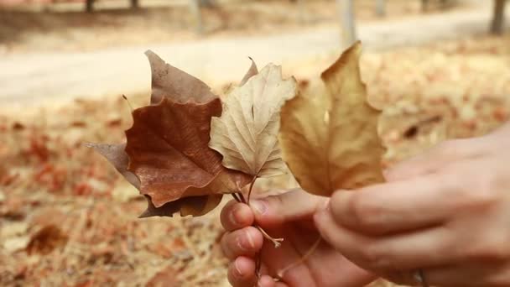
From the camera, how far is the pale yellow leaf near column 333, row 131? Use a full sentence.
Along the camera's viewing axis, the pale yellow leaf near column 333, row 131 is 59.7 centimeters out.
Work out which of the leaf stem near column 301, row 258 and the spot at column 111, row 149 is closer to the camera. Use a full sentence.
For the leaf stem near column 301, row 258 versus the spot at column 111, row 149, closer to the camera is the spot at column 111, row 149.
Find out if the spot at column 368, row 169 is farther than 40 centimeters from the camera
Yes.
Estimate the true distance between the pale yellow leaf near column 333, row 131 and the leaf stem near column 301, row 258. Use a full sentence.
A string stretched from the pale yellow leaf near column 333, row 131 to the leaf stem near column 301, row 258 would measure 23.4 centimeters.
How far off is the spot at column 154, row 137 from whoever took this picture? Use a full sentence.
From where the picture was taken, the spot at column 154, row 137 is about 67.5 centimeters away.
The spot at column 344, row 170 — depth? Use a full sentence.
The estimated depth of the spot at column 344, row 170 from the camera is 60.9 centimeters.
How far off is the spot at column 368, row 169 from the spot at column 111, row 149? Use a full sentence.
The distance of the spot at column 111, row 149 from the spot at column 368, row 169 is about 21.0 centimeters.
